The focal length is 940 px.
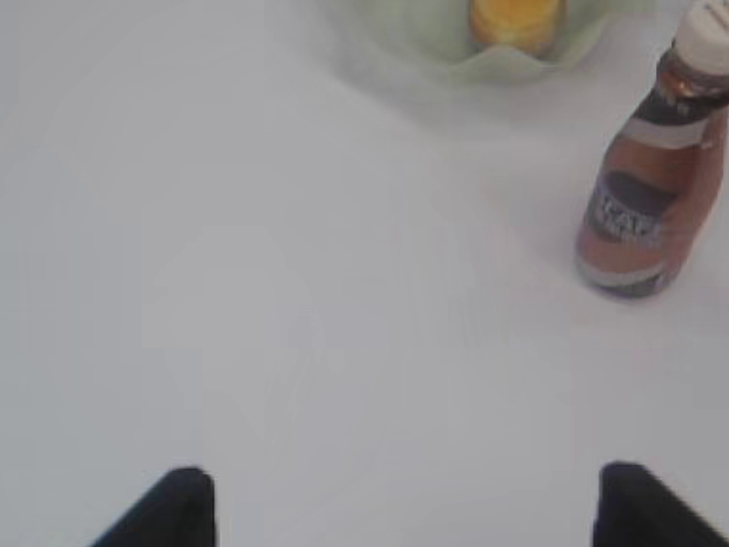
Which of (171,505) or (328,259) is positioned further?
(328,259)

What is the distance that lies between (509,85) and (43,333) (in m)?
0.31

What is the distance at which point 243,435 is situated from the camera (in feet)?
1.43

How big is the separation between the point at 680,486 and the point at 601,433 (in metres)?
0.04

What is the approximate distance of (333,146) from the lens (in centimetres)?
54.6

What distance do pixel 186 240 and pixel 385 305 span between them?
0.11m

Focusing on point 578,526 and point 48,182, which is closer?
point 578,526

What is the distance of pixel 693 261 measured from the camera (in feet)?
1.65

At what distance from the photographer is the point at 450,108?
1.856ft

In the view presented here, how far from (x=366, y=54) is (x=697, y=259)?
236 mm

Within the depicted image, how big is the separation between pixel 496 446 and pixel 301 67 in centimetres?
27.3

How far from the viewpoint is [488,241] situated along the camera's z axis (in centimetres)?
50.8

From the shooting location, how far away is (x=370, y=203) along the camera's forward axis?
521 millimetres

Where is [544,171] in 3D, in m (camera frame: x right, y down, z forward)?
(0.103, -0.059, 0.538)

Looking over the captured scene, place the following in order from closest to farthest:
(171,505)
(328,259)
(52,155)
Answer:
(171,505), (328,259), (52,155)

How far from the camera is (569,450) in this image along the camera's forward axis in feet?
1.43

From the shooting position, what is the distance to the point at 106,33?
596 mm

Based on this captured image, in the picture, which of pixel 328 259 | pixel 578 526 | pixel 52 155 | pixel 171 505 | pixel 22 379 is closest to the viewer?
pixel 171 505

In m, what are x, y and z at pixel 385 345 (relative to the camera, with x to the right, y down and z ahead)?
(0.011, 0.036, 0.467)

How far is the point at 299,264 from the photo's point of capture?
49.5cm

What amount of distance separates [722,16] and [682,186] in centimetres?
7.8

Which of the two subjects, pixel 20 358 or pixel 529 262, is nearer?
pixel 20 358

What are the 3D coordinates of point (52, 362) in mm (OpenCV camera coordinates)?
(-151, 43, 460)
